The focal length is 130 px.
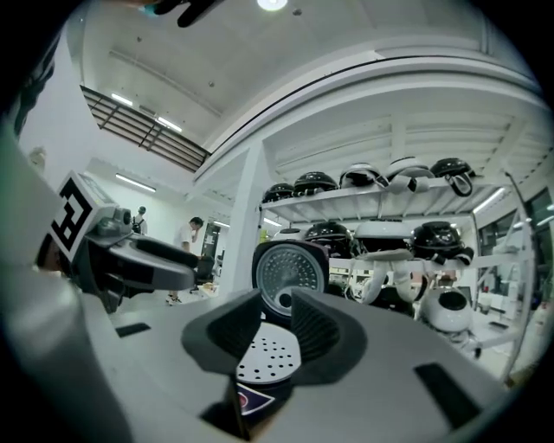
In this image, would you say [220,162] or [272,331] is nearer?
[272,331]

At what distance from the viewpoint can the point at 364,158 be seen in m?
1.58

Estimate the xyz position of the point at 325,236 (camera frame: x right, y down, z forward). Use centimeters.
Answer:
(28.4, 8.3, 75.2)

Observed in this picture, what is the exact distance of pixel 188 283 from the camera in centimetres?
11.3

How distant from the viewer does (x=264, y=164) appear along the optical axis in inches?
51.86

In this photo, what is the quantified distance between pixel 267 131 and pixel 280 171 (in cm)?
95.9

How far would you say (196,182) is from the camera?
2671 mm

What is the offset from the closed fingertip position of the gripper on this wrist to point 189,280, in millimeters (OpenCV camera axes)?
(-87, 8, 9)

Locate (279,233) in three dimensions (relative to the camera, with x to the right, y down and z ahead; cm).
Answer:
(0.6, 8.5, 105.8)

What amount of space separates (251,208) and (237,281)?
2.097ft

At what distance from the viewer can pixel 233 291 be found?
95.0 centimetres

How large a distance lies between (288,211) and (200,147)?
3558mm

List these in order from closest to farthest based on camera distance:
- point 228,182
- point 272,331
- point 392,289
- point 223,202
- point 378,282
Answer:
point 272,331 → point 378,282 → point 392,289 → point 228,182 → point 223,202

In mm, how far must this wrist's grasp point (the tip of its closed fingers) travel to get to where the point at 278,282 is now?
341

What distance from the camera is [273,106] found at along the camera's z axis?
1244 millimetres

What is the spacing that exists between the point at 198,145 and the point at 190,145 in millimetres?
243

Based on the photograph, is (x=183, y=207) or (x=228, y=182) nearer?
(x=228, y=182)

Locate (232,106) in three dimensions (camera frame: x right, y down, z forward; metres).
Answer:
(-1.416, -3.580, 3.116)

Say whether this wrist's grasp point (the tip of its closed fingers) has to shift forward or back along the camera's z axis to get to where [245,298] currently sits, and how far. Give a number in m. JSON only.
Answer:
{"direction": "back", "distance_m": 0.019}

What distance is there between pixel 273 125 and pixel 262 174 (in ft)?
1.96

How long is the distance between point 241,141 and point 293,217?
132.6 centimetres

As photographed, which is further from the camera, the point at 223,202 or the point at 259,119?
the point at 223,202

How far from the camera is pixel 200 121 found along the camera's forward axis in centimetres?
366.9

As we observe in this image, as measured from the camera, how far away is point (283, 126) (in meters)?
1.14

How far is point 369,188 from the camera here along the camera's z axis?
64.3cm

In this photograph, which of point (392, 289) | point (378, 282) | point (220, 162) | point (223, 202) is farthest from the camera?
point (223, 202)

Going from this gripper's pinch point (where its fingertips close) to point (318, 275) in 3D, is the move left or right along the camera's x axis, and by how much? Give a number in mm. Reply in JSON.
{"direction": "right", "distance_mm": 121}
